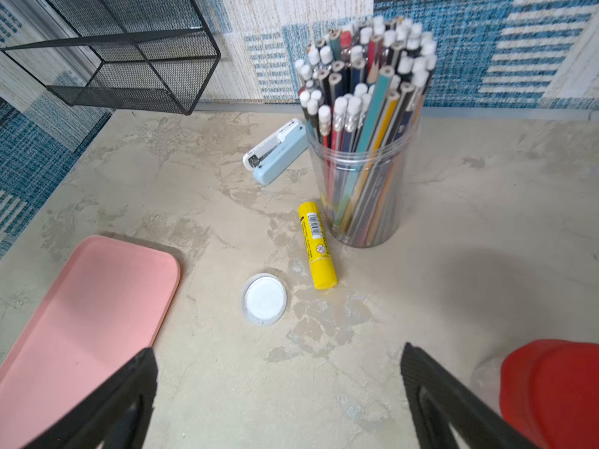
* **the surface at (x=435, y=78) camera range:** 36 cm.
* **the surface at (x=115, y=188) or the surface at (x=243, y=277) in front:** The surface at (x=243, y=277).
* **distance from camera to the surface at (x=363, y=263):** 29 cm.
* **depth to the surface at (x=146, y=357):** 9 cm.
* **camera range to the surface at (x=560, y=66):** 31 cm.
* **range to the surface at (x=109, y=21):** 43 cm.
